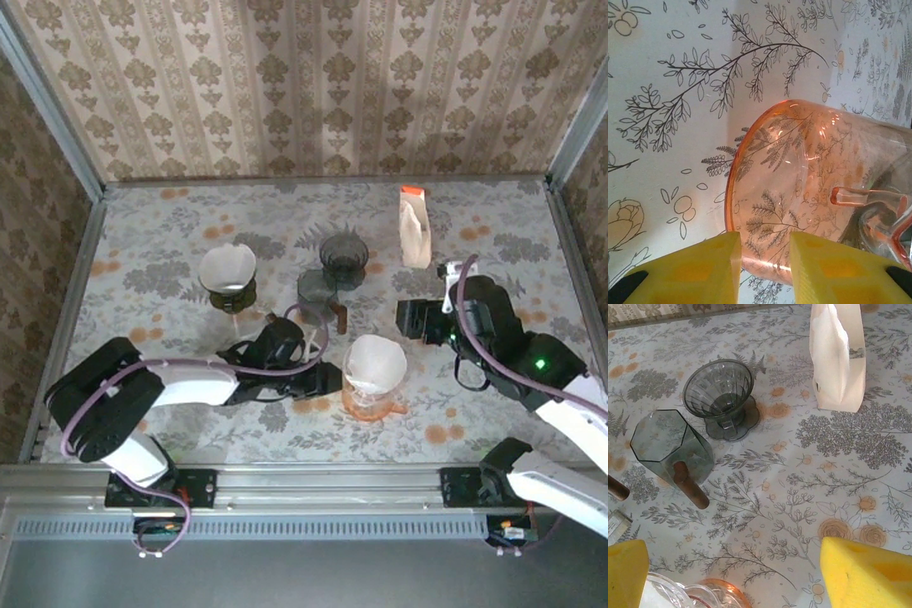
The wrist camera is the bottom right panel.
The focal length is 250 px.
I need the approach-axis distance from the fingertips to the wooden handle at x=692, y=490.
18.6 centimeters

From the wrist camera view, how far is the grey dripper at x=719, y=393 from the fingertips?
33.0 centimeters

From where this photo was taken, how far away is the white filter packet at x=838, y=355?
30.9 centimeters

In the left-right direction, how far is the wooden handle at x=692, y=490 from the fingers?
4.6 centimeters to the left

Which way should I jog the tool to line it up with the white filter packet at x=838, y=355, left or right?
right

